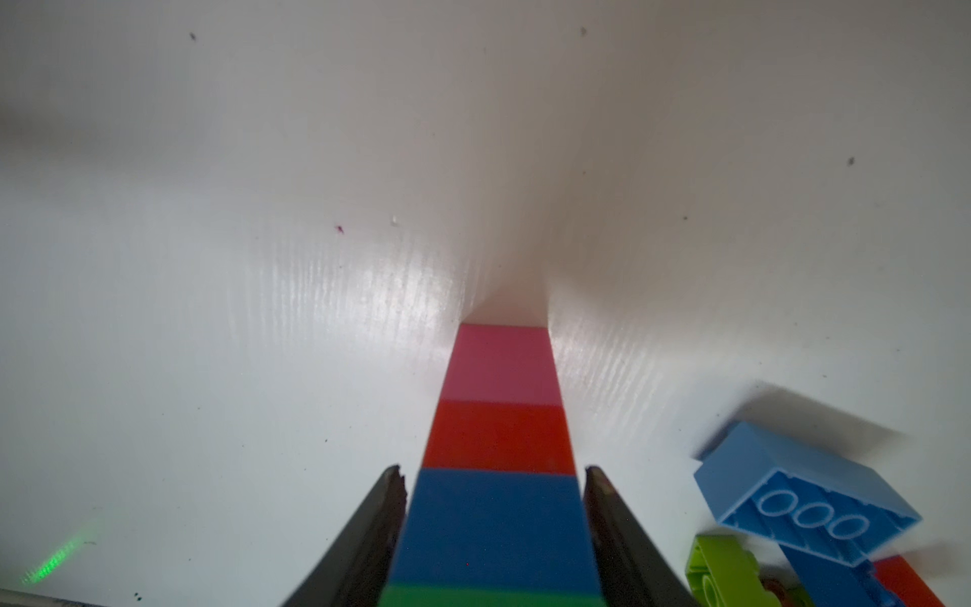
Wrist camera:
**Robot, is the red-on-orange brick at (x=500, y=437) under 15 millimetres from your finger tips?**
No.

